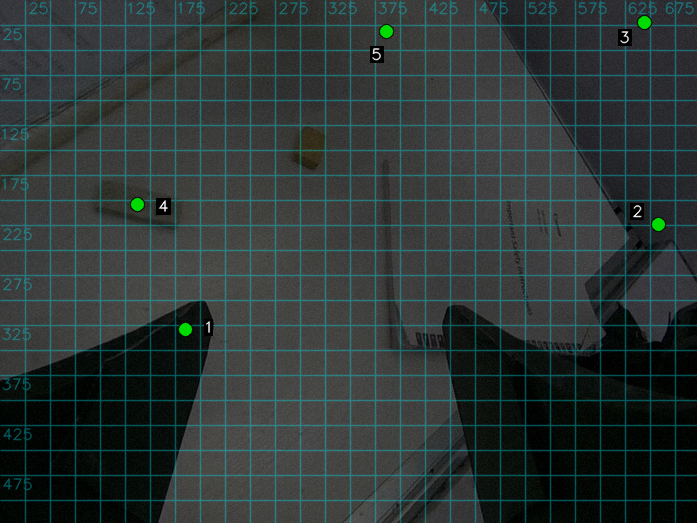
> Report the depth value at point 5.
480 millimetres
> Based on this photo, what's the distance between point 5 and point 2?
488 millimetres
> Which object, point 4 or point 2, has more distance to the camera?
Point 2
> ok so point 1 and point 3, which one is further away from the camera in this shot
Point 3
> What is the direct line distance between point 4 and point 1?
197 millimetres
